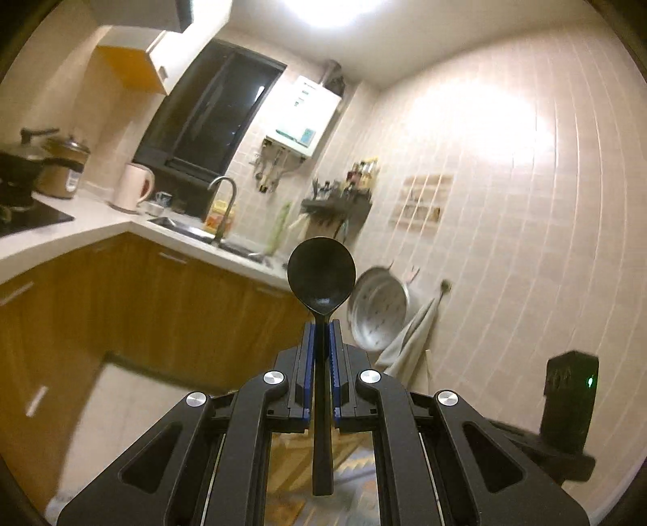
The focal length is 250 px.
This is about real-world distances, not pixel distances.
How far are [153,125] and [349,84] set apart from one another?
58.75 inches

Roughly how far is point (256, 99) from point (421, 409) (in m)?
1.922

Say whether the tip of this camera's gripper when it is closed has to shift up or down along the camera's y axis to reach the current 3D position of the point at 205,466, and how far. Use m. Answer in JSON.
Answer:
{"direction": "down", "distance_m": 0.023}

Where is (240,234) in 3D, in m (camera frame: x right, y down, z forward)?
(-0.564, -0.229, 1.617)

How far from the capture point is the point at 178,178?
1395 millimetres

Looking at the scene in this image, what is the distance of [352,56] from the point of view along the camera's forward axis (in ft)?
4.201

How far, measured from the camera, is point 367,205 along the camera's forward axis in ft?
3.792

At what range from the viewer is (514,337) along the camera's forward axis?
1.407ft

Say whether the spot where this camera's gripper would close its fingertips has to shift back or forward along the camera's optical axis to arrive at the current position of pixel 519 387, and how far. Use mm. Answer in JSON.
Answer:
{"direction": "forward", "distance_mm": 240}

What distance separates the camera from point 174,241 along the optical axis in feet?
3.126

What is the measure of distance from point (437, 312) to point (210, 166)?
157.7 centimetres

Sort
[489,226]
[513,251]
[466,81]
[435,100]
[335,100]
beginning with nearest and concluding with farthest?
1. [513,251]
2. [489,226]
3. [466,81]
4. [435,100]
5. [335,100]

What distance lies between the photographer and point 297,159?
157.8 cm

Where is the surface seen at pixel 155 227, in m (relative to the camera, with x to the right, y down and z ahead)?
(-0.778, -0.190, 0.952)

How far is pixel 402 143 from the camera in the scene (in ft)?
3.562

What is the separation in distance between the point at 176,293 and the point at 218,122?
118.9 centimetres

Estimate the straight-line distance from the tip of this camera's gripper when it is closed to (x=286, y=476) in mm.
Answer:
235

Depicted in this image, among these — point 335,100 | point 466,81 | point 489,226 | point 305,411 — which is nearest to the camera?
point 305,411

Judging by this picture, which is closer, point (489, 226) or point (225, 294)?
point (489, 226)

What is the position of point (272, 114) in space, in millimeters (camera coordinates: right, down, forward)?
(-355, -1069, 1466)

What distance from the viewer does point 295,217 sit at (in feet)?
5.526

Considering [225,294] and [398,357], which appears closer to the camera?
[398,357]

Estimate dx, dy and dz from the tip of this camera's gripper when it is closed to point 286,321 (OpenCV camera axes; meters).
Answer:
(-0.195, 0.243, 1.128)

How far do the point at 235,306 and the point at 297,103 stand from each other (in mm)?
1329

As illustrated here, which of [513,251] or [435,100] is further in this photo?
[435,100]

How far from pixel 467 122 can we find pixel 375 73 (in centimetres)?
110.5

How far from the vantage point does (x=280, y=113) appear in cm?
140.2
